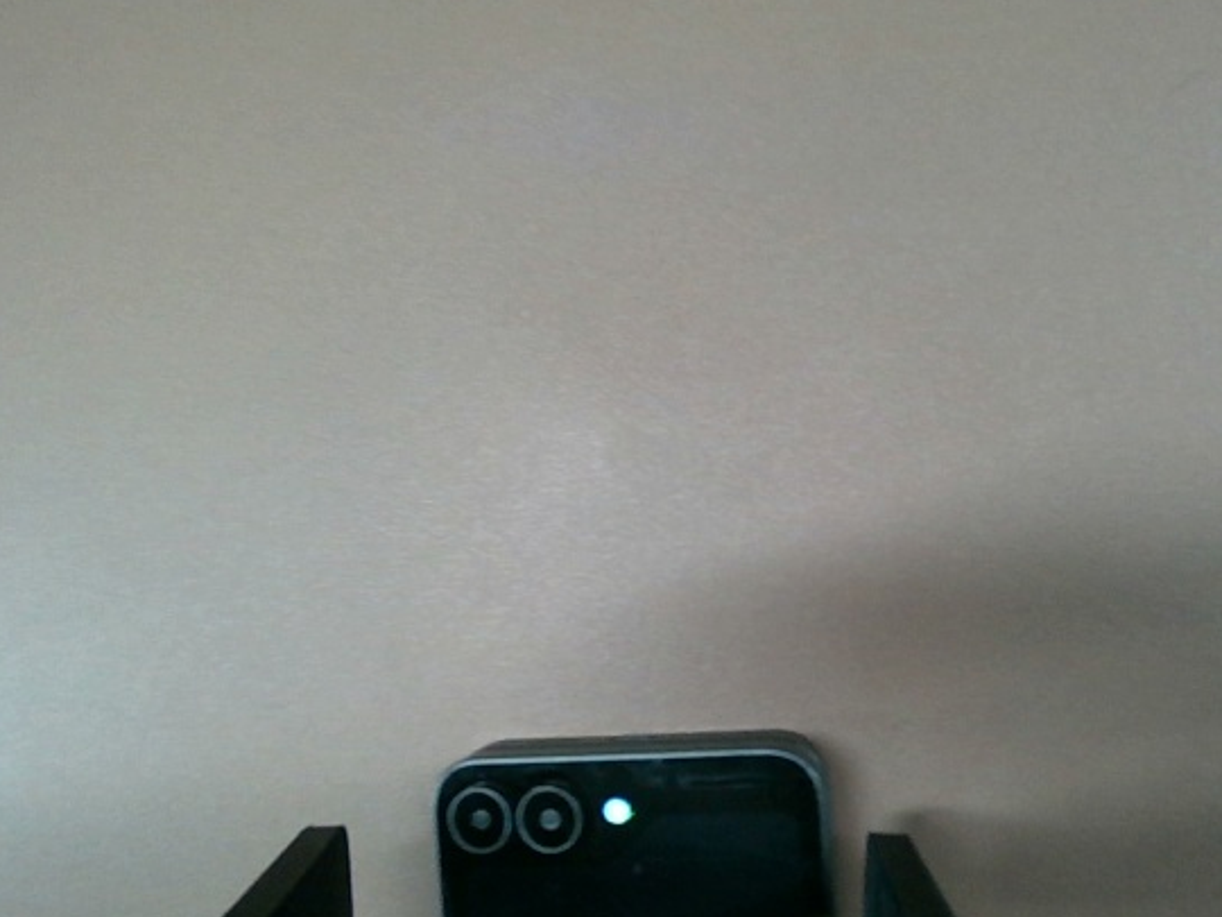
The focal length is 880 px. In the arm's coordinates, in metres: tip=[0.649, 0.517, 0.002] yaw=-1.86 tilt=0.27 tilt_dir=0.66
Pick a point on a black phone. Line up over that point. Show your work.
Black phone: pixel (639, 906)
Where the gripper would land: (615, 854)
Error right in the picture: about 0.006 m
Error up in the picture: about -0.007 m
Picture right, in the arm's axes = (cos(yaw), sin(yaw)) = (cos(-1.86), sin(-1.86)) = (-0.285, -0.958)
Picture up, in the arm's axes = (-sin(yaw), cos(yaw)) = (0.958, -0.285)
Move = error right * picture right + error up * picture up = 0.006 * (-0.285, -0.958) + (-0.007) * (0.958, -0.285) = (-0.008, -0.004) m
New position = tip + move = (0.649, 0.517) + (-0.008, -0.004) = (0.641, 0.513) m
Distance to move = sqrt((-0.008)^2 + (-0.004)^2) = 0.009 m
Already lined up (within 0.02 m)? 0.009 < 0.02, so yes
